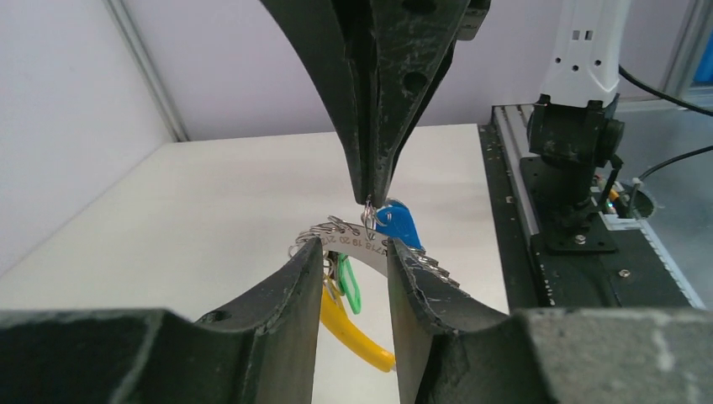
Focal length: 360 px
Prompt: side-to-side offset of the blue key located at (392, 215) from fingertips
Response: 1.9 cm right

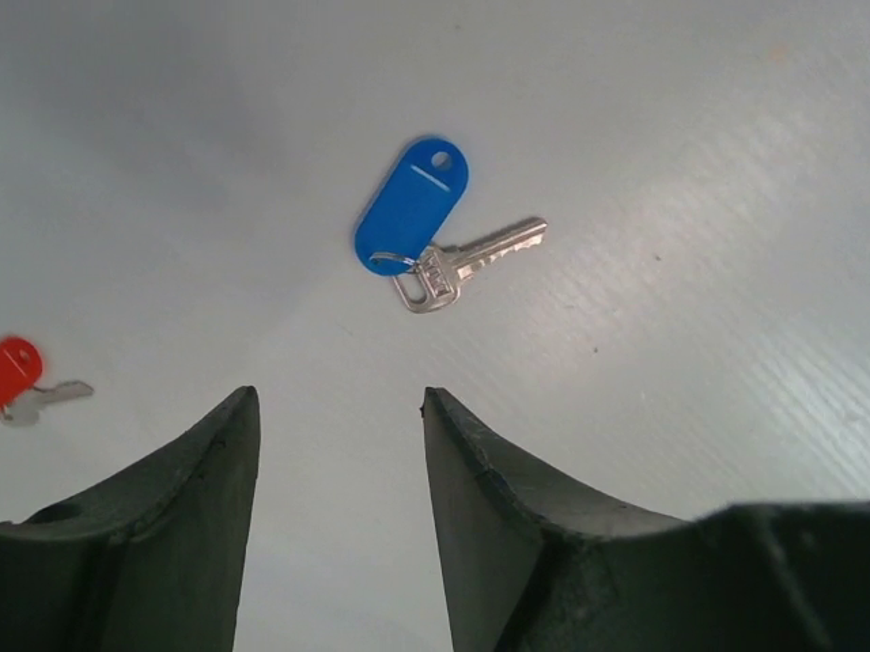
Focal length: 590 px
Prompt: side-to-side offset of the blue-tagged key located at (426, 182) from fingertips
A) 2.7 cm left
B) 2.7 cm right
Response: B

